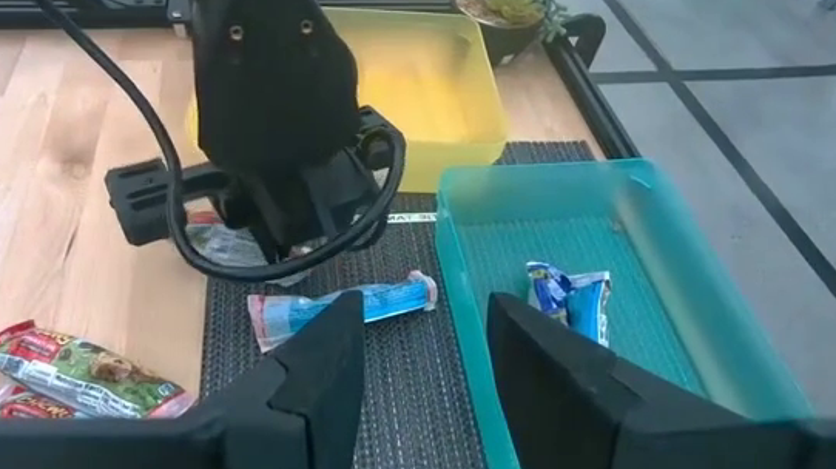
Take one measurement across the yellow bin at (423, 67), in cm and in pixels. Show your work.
Real span ≈ 12.3 cm
Opposite edges: (369, 104), (486, 60)
Apparent span = √((486 - 369)² + (104 - 60)²) = 125 px
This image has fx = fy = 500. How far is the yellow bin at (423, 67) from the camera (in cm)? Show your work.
Depth = focal length · real span / apparent span = 500 · 12.3 / 125 = 49.2 cm
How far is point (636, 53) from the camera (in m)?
2.22
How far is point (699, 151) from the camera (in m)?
1.84
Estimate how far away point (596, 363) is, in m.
0.07
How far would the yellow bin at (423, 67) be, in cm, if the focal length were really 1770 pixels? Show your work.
Depth = focal length · real span / apparent span = 1770 · 12.3 / 125 = 174.2 cm
